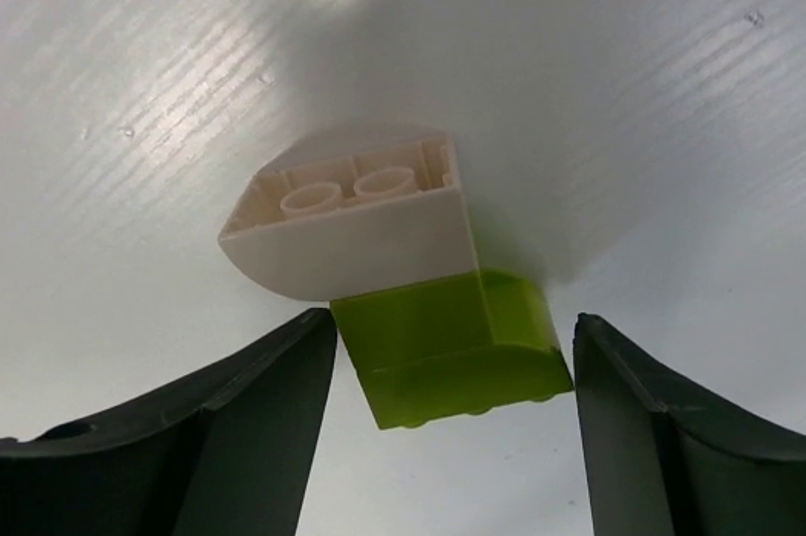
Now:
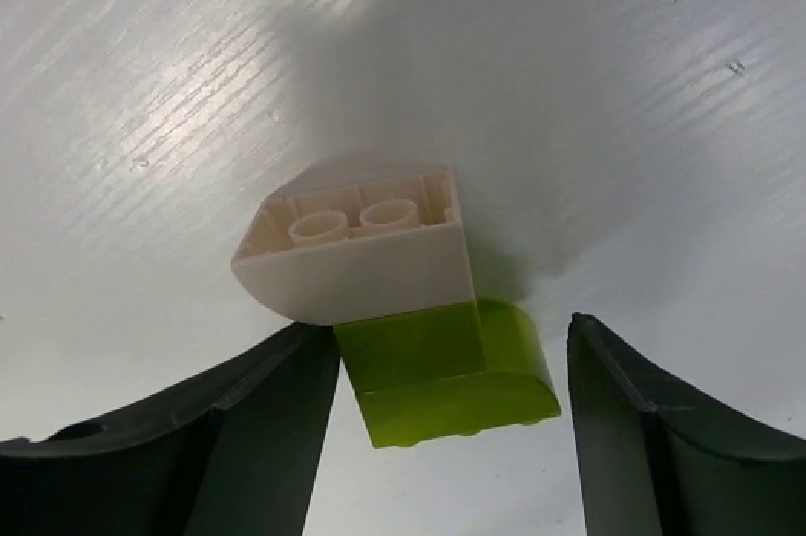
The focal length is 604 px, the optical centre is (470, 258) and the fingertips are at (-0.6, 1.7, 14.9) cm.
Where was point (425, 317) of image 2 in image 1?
[425, 289]
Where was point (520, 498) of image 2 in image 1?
[531, 480]
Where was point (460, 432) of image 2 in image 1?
[469, 411]
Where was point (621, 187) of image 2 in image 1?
[631, 152]
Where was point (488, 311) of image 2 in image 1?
[492, 283]
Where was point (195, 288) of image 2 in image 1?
[187, 267]
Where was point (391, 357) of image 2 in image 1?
[392, 333]
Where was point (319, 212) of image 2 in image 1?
[312, 183]
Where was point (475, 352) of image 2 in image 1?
[481, 326]
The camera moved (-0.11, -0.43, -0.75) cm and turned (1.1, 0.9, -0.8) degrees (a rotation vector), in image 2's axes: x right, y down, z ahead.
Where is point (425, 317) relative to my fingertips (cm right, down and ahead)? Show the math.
In image 1: (425, 289)
Lens distortion: small
Without the rotation = (425, 289) rotated by (-1.1, -0.9, 0.8) degrees = (415, 300)
Parallax in y = 300 - 317 = -17 px
Pixels from centre = 300 - 258 = 42 px
Depth = (focal length * move down - pixels from centre * move ahead) / parallax = (604 * (-0.43) - 42 * (-0.75)) / (-17) = (-259.72 - (-31.5)) / (-17) = -228.22 / (-17) = 13.4 cm
Right of the camera = (x - centre x) * depth / focal length = (425 - 470) * 13.4 / 604 = -1.0 cm
Down from the camera = (y - centre y) * depth / focal length = (317 - 258) * 13.4 / 604 = 1.3 cm
From the fingertips = (right, down, depth) - fingertips = (-1.0, 1.3, 13.4) - (-0.6, 1.7, 14.9) = (-0.4, -0.4, -1.5) cm
Between the fingers? maybe
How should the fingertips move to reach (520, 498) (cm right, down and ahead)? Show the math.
In image 1: (531, 480)
Lens distortion: small
Without the rotation = (531, 480) rotated by (-1.1, -0.9, 0.8) degrees = (519, 494)
Parallax in y = 494 - 498 = -4 px, too small to triangulate
Estimated depth ≈ 20.7 cm
Right of the camera = (x - centre x) * depth / focal length = (520 - 470) * 20.7 / 604 = 1.7 cm
Down from the camera = (y - centre y) * depth / focal length = (498 - 258) * 20.7 / 604 = 8.2 cm
From the fingertips = (right, down, depth) - fingertips = (1.7, 8.2, 20.7) - (-0.6, 1.7, 14.9) = (2.3, 6.5, 5.8) cm
Between the fingers? no
